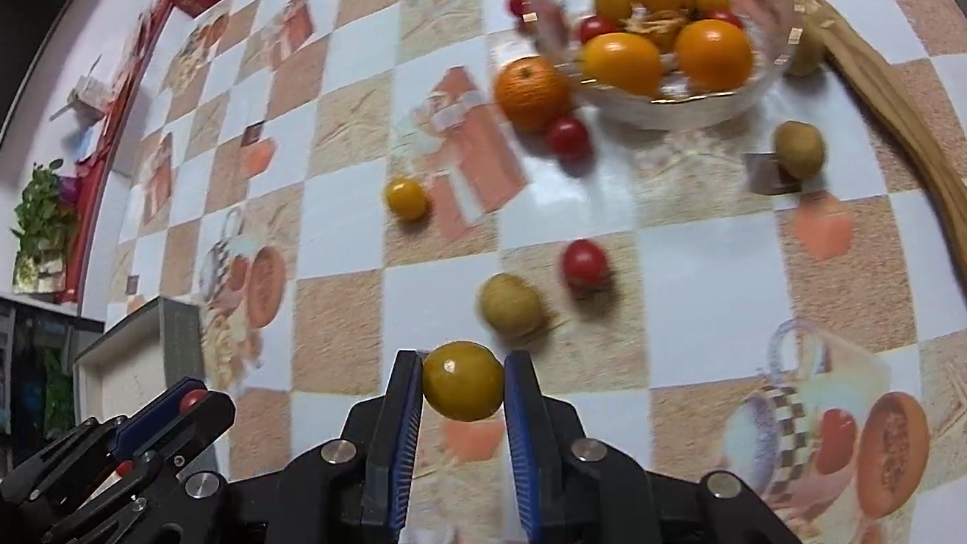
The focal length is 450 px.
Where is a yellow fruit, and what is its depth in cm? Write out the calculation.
Pixel: (461, 372)
Edges: (463, 341), (463, 420)
Apparent size = 420 − 341 = 79 px
True size ≈ 2.2 cm
Distance from the camera = focal length × true size ÷ apparent size = 450 × 2.2 ÷ 79 = 12.5 cm
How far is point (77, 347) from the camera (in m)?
1.135
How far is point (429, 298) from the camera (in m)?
0.216
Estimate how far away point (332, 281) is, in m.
0.247
